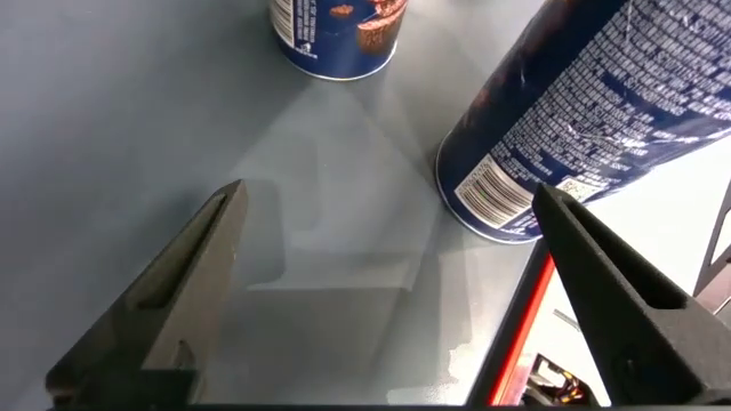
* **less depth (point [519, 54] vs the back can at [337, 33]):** Point [519, 54]
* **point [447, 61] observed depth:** 20.9 cm
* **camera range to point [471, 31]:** 21.9 cm
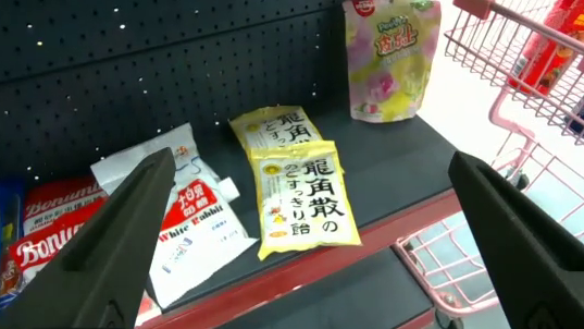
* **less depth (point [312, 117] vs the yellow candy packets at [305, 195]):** The yellow candy packets at [305, 195]
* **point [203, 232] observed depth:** 45.2 cm
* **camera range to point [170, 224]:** 45.2 cm
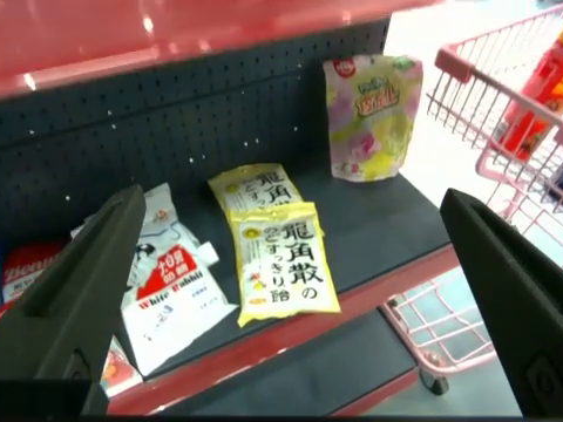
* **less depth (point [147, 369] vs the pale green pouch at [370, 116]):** Point [147, 369]
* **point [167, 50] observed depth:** 18.5 cm
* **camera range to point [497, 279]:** 10.0 cm
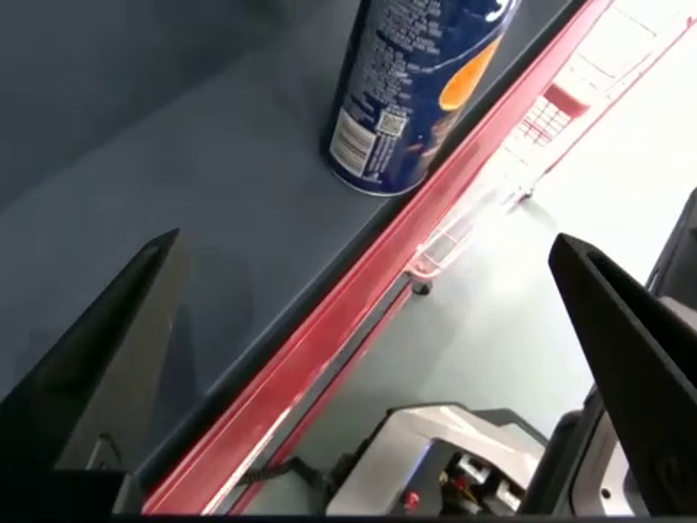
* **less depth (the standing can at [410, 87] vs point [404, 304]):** The standing can at [410, 87]
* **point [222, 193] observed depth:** 25.6 cm
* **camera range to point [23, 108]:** 25.8 cm
